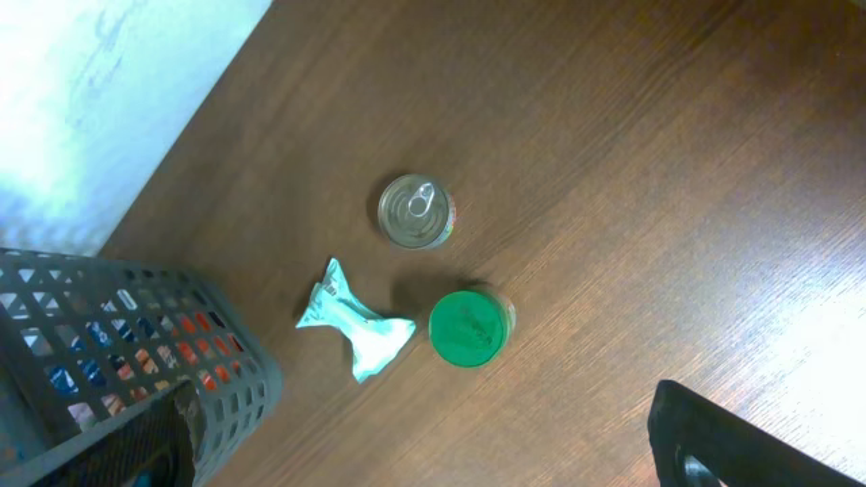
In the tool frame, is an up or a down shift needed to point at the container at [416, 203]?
down
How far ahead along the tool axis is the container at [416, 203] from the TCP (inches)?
13.6
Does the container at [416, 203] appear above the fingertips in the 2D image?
yes
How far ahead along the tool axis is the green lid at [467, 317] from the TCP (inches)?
9.5
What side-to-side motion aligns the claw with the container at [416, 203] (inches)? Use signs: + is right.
-0.6
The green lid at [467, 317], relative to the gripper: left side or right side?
right
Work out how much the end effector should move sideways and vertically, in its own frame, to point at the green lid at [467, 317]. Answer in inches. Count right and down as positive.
1.2, 5.6
